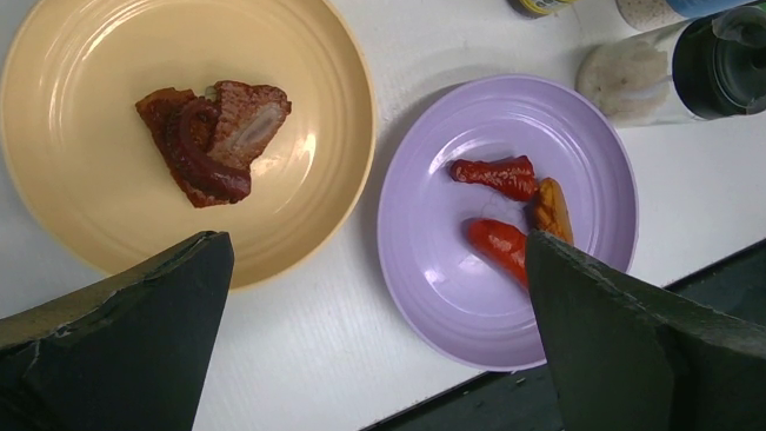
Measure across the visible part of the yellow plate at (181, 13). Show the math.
True size ≈ 19.9 cm
Opposite edges: (1, 88), (373, 130)
Size in pixels = √((373 − 1)² + (130 − 88)²) = 374 px
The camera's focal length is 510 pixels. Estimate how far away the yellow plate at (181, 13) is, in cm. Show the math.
Depth = focal length × true size / size in pixels = 510 × 19.9 / 374 = 27.1 cm
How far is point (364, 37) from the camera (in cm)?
33.7
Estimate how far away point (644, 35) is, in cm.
33.7
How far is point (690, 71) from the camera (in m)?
0.289
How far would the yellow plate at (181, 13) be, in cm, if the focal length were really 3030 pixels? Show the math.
Depth = focal length × true size / size in pixels = 3030 × 19.9 / 374 = 161.2 cm
